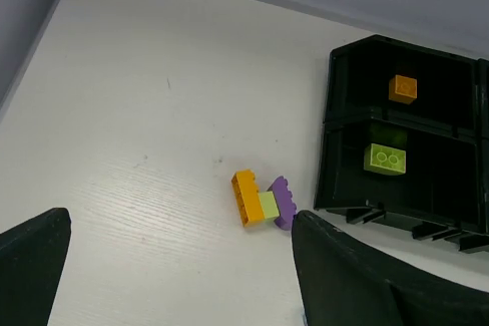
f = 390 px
1. After rotating the picture half a turn, is the purple brick @ x=280, y=189 on the right or left of the sorted yellow-green brick @ x=384, y=160? Return JSON.
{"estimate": "right"}
2. Which side of the sorted yellow-green brick @ x=384, y=160, left or right, should a spoon go if it must sit between the sorted yellow-green brick @ x=384, y=160 and the purple brick @ x=280, y=189 in the picture? Return JSON.
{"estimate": "left"}
